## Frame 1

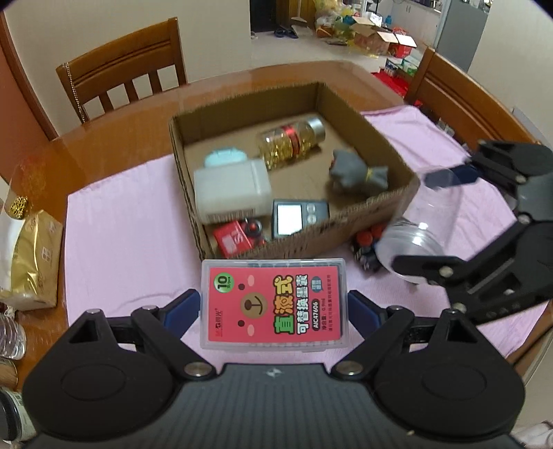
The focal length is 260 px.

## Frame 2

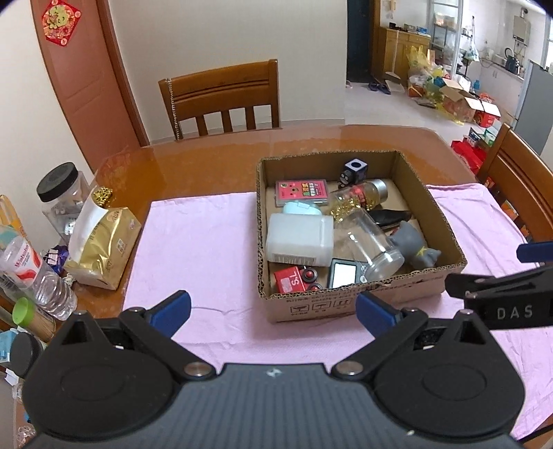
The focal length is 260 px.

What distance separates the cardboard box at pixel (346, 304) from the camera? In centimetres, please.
About 27.9 centimetres
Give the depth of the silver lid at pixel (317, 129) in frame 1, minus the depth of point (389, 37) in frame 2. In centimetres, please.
-215.2 centimetres
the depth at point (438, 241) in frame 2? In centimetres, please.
About 31.1 centimetres
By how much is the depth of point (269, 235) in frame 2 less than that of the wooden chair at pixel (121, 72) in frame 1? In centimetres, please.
23.0 centimetres
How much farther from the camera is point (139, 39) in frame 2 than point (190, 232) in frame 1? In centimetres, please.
105.7 centimetres
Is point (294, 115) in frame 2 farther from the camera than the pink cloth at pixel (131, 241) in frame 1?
Yes
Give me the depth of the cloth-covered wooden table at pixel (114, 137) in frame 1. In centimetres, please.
About 41.2 centimetres
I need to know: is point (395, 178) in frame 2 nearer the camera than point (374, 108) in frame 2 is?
Yes
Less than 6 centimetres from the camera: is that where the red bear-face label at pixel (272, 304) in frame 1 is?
No
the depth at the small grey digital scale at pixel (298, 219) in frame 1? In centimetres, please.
About 29.7 centimetres
